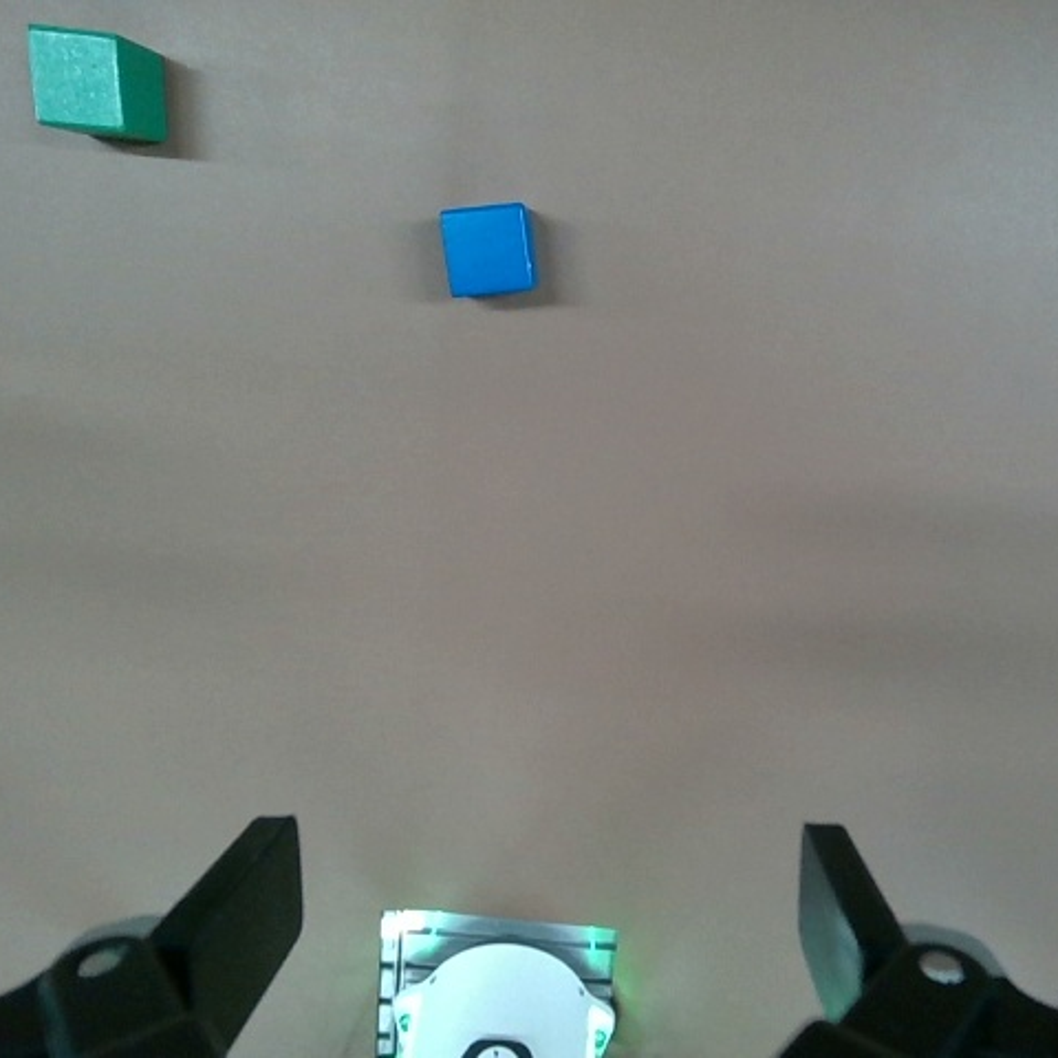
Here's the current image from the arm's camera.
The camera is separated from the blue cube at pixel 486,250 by 49.8 cm.
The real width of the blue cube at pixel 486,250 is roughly 5.3 cm.
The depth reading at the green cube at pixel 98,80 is 46.5 cm.
